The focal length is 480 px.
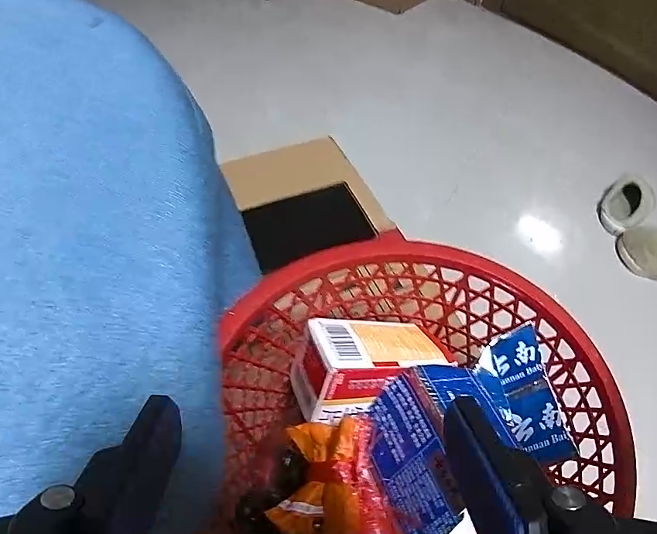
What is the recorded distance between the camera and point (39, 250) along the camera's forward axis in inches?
7.16

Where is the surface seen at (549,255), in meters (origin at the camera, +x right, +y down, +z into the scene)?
(0.513, -0.028, 1.024)

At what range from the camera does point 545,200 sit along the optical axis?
3.707 feet

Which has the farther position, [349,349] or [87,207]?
[349,349]

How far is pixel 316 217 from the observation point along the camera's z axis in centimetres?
42.7

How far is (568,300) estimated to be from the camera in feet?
3.133

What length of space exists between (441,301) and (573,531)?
0.226m

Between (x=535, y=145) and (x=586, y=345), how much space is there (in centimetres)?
118.5

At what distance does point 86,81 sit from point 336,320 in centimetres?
21.7

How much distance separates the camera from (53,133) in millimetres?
226

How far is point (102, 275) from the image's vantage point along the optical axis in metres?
0.179

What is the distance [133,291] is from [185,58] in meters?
1.381

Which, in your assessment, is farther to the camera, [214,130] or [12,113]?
[214,130]

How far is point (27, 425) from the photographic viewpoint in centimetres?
14.0

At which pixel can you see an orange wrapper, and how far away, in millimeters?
[322, 484], 224 millimeters

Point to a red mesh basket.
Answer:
(598, 372)

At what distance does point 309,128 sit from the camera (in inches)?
46.36

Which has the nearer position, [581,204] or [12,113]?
[12,113]

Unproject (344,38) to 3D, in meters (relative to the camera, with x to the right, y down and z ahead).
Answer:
(0.060, -0.774, 1.480)
